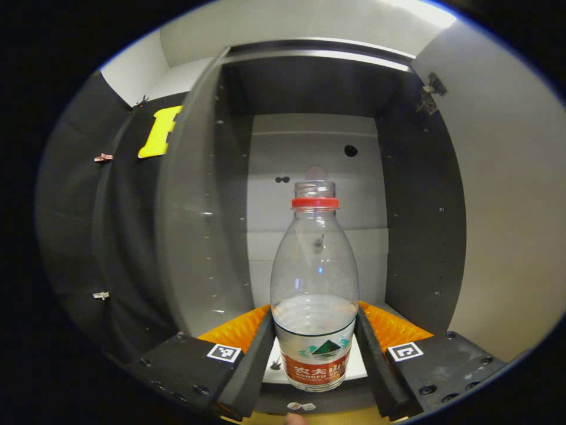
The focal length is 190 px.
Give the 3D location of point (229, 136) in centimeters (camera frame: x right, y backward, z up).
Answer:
(-10.6, -32.0, 16.1)

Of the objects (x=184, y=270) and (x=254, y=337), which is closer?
(x=254, y=337)

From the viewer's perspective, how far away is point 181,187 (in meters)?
0.188

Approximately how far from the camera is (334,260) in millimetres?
101

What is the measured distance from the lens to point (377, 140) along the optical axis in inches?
18.11

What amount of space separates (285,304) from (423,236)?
0.999ft

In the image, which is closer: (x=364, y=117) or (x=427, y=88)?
(x=427, y=88)

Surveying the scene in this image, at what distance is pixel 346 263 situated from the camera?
0.103 metres

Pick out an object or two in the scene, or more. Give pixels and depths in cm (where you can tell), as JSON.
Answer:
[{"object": "open grey cabinet", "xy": [315, 147], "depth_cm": 46.8}, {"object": "cabinet door", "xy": [515, 224]}, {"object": "clear plastic bottle", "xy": [315, 265]}]

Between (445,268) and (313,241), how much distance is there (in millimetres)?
256

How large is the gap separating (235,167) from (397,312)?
0.528 m

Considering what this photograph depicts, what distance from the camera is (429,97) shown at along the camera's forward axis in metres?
0.183

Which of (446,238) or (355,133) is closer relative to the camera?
(446,238)

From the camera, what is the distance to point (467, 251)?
0.484ft

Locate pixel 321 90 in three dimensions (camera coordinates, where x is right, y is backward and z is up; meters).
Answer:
(0.072, -0.332, 0.311)

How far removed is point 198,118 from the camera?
0.665 ft

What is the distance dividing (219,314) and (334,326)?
0.730 ft

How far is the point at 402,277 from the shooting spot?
1.091 feet
